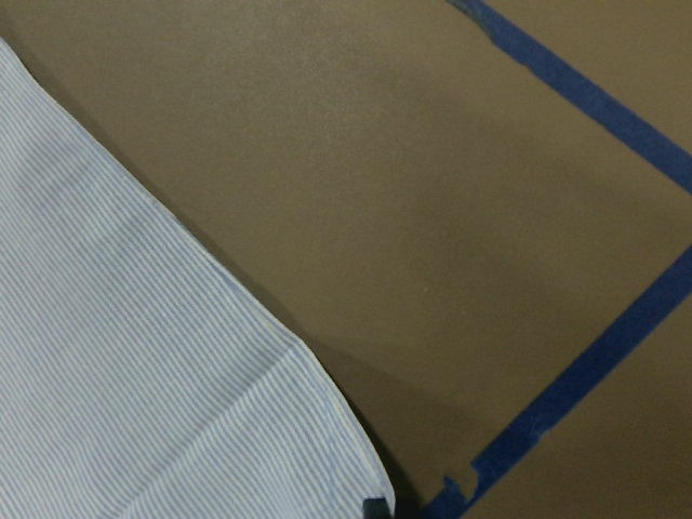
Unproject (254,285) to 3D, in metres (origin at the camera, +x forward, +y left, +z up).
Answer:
(0.197, 0.036, -0.011)

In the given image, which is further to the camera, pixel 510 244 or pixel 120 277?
pixel 120 277

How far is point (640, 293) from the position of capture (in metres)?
0.162

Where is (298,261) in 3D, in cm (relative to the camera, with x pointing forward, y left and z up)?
(19.3, 1.9, -0.1)

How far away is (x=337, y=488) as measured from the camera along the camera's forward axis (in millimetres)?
170

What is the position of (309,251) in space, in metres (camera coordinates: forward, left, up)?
(0.193, 0.015, 0.003)

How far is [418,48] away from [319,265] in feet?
0.301

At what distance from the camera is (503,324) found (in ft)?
0.564

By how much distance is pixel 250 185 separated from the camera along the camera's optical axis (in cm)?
20.3

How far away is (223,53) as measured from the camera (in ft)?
0.702

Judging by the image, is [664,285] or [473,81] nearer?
[664,285]

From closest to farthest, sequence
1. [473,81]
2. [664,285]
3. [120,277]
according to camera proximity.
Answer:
[664,285]
[473,81]
[120,277]

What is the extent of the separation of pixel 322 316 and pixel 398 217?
47 millimetres

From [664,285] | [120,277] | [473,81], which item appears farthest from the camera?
[120,277]

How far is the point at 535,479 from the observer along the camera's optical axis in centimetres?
16.3

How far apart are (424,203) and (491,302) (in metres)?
0.043

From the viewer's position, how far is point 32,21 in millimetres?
244

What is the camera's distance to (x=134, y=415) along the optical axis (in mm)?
200

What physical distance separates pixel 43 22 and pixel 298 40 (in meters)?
0.135

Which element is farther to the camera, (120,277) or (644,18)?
(120,277)

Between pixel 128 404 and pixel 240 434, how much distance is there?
0.052 m

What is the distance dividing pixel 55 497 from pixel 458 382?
0.169 meters

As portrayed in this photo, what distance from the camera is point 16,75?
23.9 cm
